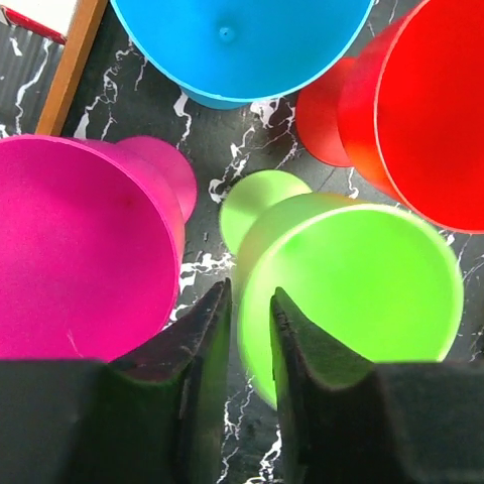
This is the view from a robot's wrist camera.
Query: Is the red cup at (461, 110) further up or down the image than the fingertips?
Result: up
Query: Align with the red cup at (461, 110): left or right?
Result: right
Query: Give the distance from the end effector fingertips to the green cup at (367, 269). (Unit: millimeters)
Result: about 61 millimeters
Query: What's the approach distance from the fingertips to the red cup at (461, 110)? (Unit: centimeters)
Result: about 9.2 centimeters
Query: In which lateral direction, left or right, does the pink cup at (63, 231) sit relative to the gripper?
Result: left
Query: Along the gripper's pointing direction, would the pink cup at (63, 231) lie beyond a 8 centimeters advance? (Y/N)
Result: N
